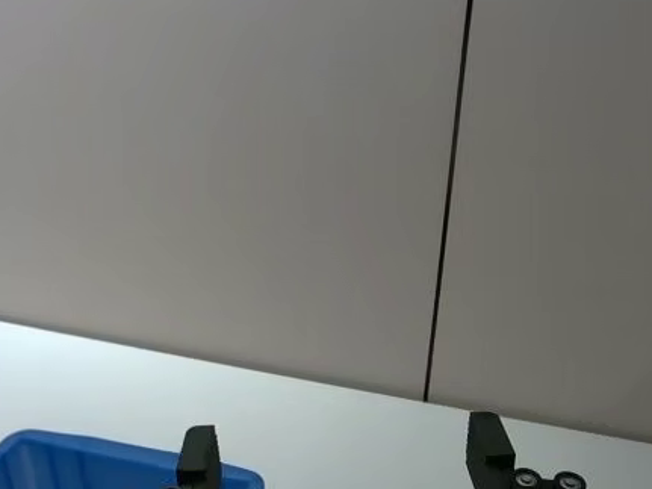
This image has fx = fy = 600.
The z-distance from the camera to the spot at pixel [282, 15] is 49.9cm.
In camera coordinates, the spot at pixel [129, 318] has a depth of 64.4cm.
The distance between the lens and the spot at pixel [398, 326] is 55.9cm.
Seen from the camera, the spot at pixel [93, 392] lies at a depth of 56.0cm.
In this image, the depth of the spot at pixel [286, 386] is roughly 58.0cm.
